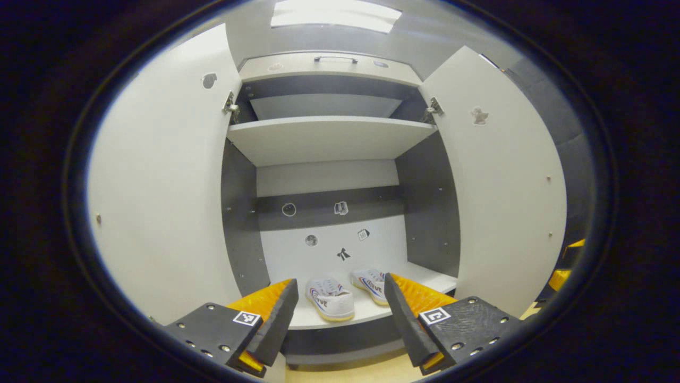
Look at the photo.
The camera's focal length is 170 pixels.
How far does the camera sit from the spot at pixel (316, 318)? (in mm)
Around 309 mm.
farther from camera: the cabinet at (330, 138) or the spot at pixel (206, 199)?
I'd go with the cabinet at (330, 138).
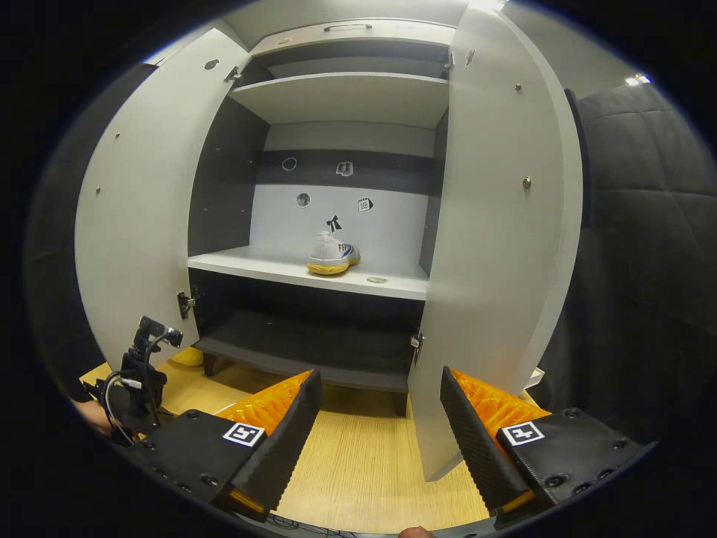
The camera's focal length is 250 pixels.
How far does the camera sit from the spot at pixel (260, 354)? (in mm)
Around 425 mm.
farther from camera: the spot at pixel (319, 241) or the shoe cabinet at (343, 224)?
I'd go with the shoe cabinet at (343, 224).
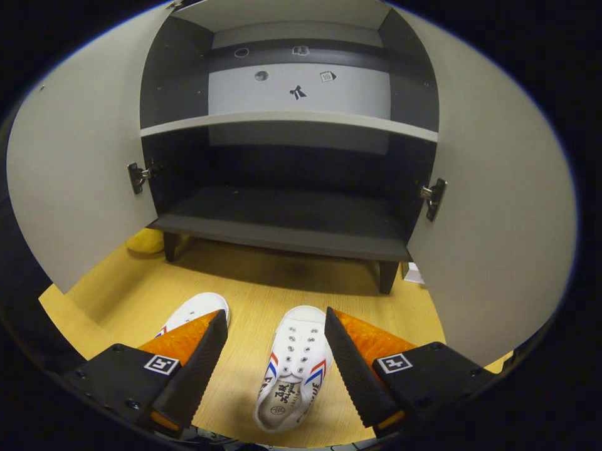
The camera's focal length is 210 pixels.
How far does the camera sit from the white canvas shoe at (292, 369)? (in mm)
Around 171 mm.
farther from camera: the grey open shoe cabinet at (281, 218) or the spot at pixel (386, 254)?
I'd go with the grey open shoe cabinet at (281, 218).
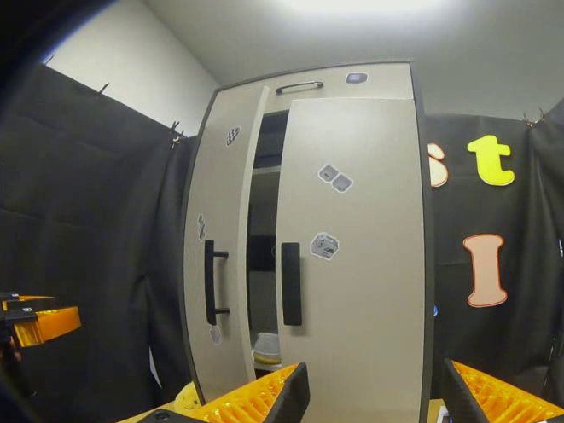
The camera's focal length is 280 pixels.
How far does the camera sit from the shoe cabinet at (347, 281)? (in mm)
Around 379 mm.
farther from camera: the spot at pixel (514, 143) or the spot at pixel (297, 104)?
I'd go with the spot at pixel (514, 143).
